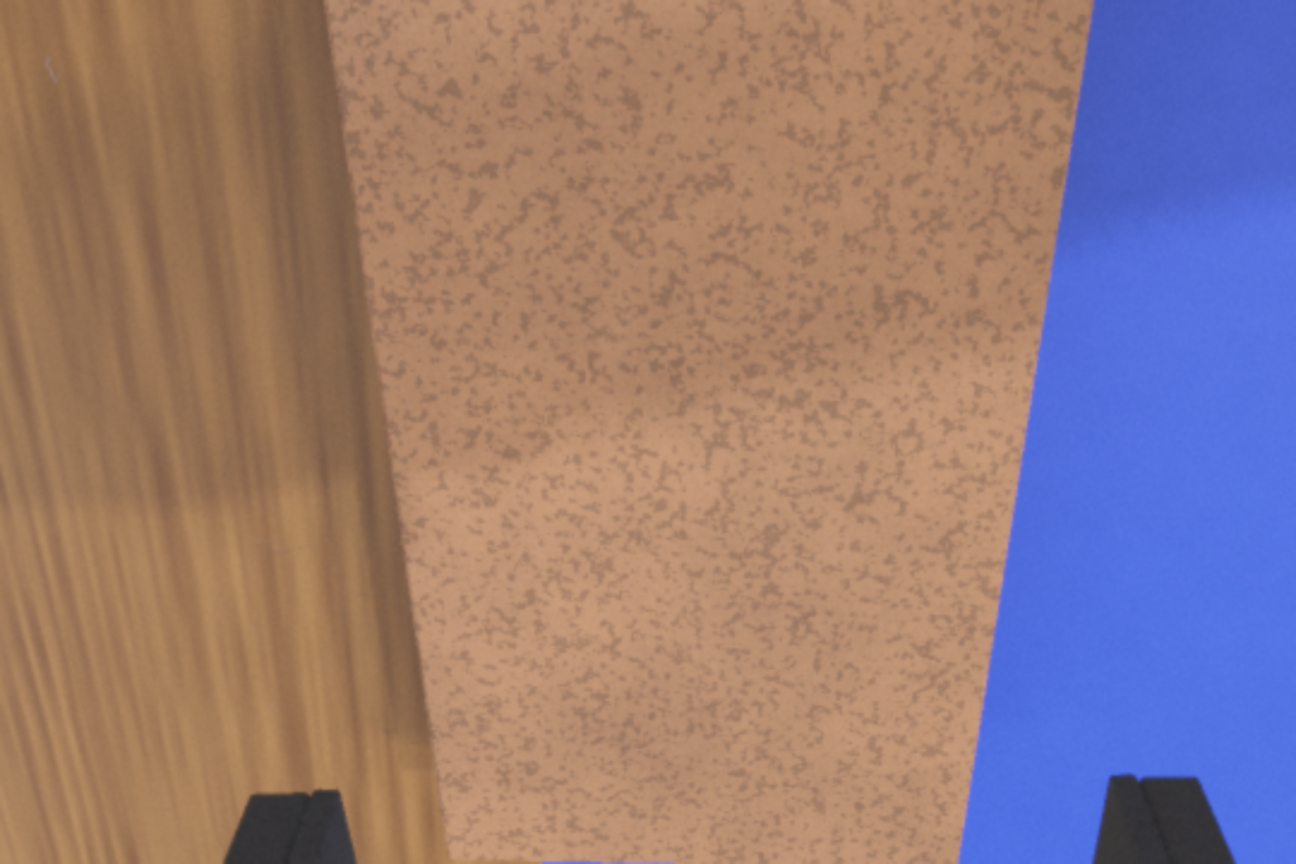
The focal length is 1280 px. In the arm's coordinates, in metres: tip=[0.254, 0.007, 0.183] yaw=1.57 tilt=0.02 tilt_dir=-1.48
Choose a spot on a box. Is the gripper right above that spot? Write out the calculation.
Box: at (706, 402)
Going straight down, the gripper lands at: (733, 293)
Offset right in the picture ≈ -0.005 m
Offset up in the picture ≈ -0.019 m
Picture right, in the arm's axes = (cos(yaw), sin(yaw)) = (cos(1.57), sin(1.57)) = (0.001, 1.000)
Picture up, in the arm's axes = (-sin(yaw), cos(yaw)) = (-1.000, 0.001)
Move = offset right · picture right + offset up · picture up = -0.005 · (0.001, 1.000) + (-0.019) · (-1.000, 0.001) = (0.019, -0.005) m
Goal = tip + move = (0.254, 0.007) + (0.019, -0.005) = (0.273, 0.002) m
Length of the move = √(0.019² + (-0.005)²) = 0.01965 m
Lined up (within 0.02 m)? 0.01965 < 0.02, so yes
